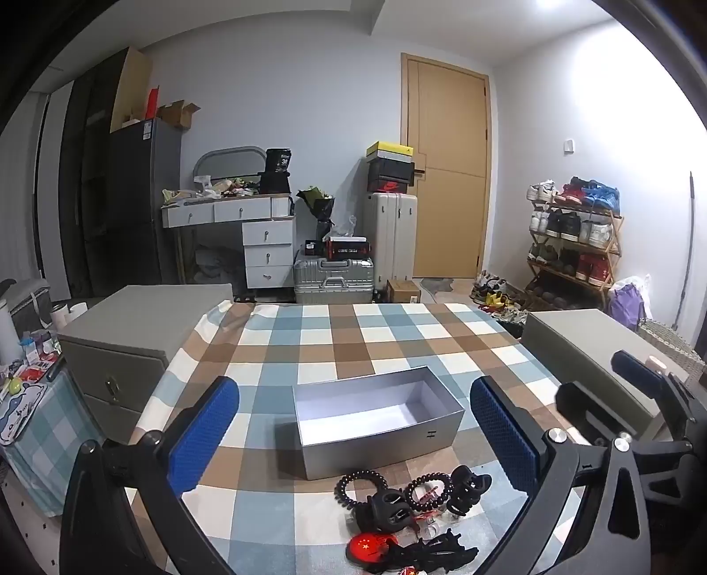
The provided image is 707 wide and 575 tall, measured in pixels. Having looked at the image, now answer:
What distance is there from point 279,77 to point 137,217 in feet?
5.182

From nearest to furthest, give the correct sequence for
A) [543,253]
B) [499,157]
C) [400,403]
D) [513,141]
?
1. [400,403]
2. [543,253]
3. [513,141]
4. [499,157]

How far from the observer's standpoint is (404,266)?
6.098 feet

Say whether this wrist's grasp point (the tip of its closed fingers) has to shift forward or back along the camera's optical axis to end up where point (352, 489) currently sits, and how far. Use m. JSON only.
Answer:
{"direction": "forward", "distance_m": 0.109}

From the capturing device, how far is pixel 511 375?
1.397 feet

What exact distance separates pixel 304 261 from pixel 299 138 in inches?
44.28

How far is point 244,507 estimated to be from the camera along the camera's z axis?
20.3 centimetres

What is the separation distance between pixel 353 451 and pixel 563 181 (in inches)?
83.48

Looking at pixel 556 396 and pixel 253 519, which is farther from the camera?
pixel 253 519

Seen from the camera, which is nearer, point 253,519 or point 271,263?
point 253,519

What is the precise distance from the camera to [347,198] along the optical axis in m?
2.123

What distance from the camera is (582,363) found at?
0.385 metres

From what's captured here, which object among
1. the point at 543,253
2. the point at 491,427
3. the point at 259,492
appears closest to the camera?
the point at 491,427

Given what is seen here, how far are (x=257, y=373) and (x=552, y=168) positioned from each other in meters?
2.228

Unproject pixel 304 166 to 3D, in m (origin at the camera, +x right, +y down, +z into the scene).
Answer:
(-0.401, -1.088, 1.966)

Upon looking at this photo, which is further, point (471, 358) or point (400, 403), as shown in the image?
point (471, 358)

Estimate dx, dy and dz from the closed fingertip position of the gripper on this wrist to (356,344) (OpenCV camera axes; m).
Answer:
(0.004, 0.048, 0.400)

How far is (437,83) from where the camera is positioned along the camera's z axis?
70.51 inches

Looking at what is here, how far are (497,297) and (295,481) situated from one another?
1856mm

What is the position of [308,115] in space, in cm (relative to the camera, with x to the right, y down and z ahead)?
(-36.8, -150.9, 179.9)

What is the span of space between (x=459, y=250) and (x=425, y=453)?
2.426m

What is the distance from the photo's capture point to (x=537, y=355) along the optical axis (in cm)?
52.4

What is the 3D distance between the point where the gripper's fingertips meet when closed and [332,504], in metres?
0.194

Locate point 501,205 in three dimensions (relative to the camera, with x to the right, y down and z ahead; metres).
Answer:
(1.387, -0.918, 2.182)

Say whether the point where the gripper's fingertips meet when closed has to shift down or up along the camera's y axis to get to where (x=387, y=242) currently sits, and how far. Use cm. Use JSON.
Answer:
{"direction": "up", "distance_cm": 43.5}

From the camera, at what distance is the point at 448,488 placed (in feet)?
0.723

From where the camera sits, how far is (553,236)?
4.163ft
